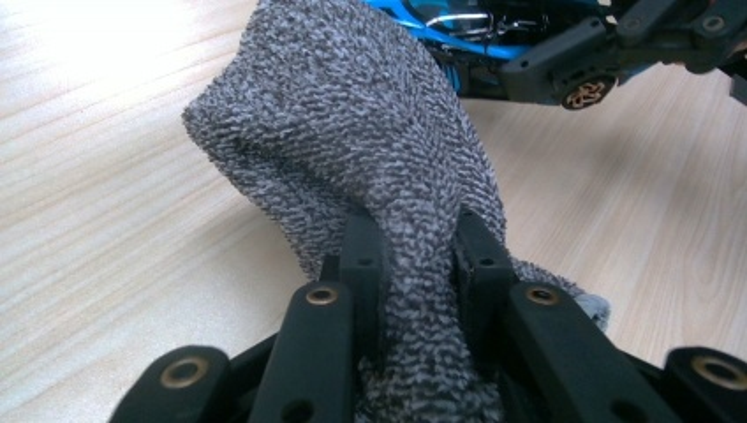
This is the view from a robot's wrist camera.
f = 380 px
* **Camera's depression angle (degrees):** 56
